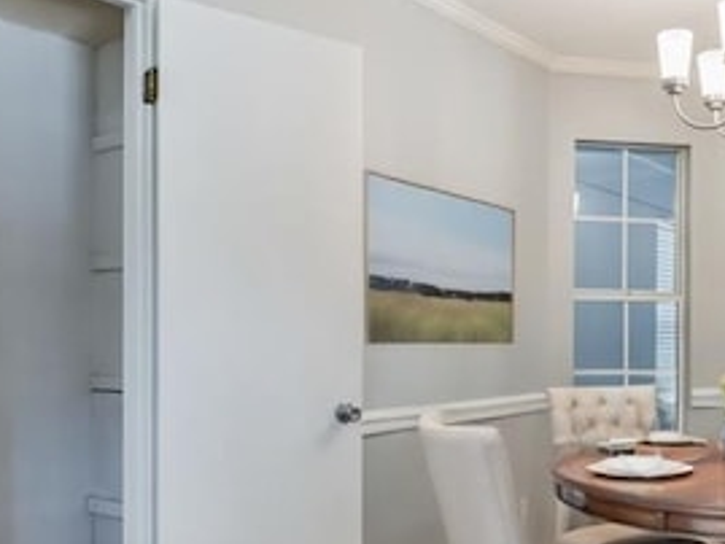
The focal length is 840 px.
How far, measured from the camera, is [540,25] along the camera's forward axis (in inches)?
146

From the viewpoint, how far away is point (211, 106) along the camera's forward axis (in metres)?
2.53

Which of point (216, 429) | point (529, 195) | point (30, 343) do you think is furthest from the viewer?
point (529, 195)

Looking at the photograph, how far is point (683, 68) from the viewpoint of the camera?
8.39 ft

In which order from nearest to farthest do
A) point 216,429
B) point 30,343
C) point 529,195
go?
1. point 216,429
2. point 30,343
3. point 529,195

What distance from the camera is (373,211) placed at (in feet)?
10.3

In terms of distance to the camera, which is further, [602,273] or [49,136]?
[602,273]

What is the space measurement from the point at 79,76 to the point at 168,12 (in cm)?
88

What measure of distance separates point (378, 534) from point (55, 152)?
176 cm

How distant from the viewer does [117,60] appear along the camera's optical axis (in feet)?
10.7

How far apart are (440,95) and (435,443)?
1965 millimetres

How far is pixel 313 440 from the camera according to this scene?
2.63 metres

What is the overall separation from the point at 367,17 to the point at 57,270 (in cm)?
141

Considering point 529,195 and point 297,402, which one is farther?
point 529,195

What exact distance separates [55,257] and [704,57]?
7.56 ft

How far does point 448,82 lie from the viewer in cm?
353

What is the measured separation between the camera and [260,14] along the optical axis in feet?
9.43

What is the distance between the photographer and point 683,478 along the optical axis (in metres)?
2.05

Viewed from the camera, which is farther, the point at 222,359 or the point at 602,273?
the point at 602,273

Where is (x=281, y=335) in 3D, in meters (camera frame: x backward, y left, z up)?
(-2.60, 0.23, -0.20)

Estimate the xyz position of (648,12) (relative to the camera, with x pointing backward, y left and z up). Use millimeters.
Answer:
(-3457, -1201, 1088)

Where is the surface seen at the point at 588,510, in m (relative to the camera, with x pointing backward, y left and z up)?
(-1.97, -0.56, -0.59)

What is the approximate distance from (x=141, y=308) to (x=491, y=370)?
1.68 metres
